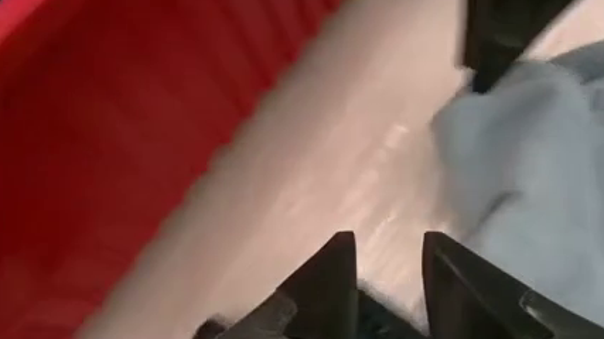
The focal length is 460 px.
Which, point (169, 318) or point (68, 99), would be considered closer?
point (68, 99)

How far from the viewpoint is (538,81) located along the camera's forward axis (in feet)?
1.15

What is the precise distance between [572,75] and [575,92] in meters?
0.02

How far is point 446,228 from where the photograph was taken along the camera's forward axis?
13.36 inches

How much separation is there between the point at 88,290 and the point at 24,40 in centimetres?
20.2

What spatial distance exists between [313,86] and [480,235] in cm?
20.4

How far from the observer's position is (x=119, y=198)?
12.84 inches

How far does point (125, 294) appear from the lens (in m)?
0.38

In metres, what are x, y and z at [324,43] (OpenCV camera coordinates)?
(0.023, -0.123, 0.447)

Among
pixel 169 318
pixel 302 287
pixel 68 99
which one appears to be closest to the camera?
pixel 302 287

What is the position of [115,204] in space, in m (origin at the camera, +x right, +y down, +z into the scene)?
(-0.126, 0.024, 0.325)

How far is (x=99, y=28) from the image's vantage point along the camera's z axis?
0.25m

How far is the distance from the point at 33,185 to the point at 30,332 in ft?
0.39

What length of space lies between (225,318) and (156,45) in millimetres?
203

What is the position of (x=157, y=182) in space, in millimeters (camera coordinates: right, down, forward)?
(-106, 10, 353)

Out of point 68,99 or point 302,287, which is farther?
point 68,99

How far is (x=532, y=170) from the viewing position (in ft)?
1.05

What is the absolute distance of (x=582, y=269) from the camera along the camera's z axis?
0.976 feet

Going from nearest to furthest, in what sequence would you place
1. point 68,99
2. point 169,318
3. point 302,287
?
point 302,287 → point 68,99 → point 169,318

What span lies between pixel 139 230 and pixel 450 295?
1.052 ft

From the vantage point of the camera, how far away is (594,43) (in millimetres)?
346

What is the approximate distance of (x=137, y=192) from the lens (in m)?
0.34

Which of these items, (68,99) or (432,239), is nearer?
(432,239)
